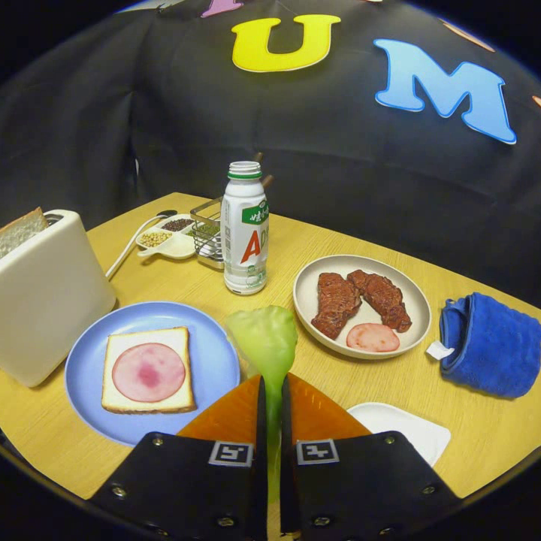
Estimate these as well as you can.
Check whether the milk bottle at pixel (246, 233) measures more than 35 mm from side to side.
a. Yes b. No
a
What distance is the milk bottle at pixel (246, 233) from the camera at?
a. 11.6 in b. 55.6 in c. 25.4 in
a
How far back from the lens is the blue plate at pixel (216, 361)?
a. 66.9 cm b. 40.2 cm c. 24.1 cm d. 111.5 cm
c
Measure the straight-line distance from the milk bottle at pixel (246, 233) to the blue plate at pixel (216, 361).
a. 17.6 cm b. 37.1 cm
a
